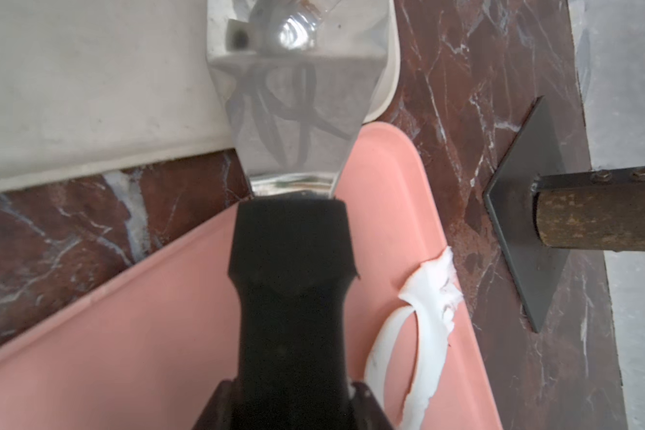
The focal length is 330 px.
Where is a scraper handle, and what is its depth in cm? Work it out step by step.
Position in the image: (293, 270)
Endpoints: (239, 345), (343, 345)
Size in pixels = 343 - 239 = 104 px
Real size ≈ 2.4 cm
Distance = focal length * real size / size in pixels = 330 * 2.4 / 104 = 7.6 cm
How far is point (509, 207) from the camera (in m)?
0.26
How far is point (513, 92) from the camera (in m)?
0.27
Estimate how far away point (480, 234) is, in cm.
23.8
